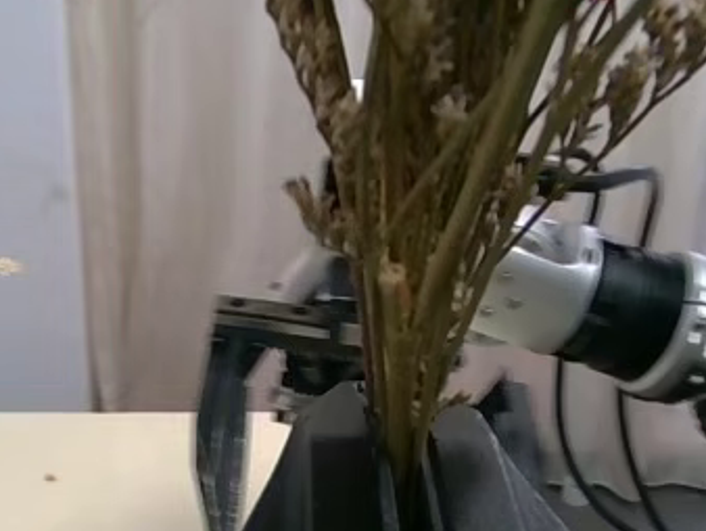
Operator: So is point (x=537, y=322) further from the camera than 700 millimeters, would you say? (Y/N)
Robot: N
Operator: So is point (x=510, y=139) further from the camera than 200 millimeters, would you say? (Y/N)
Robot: N
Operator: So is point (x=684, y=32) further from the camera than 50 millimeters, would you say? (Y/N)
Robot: Y
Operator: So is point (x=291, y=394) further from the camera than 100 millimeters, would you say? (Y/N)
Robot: Y
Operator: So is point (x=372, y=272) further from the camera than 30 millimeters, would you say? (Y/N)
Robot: Y
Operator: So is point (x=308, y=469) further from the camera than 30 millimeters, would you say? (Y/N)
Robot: Y
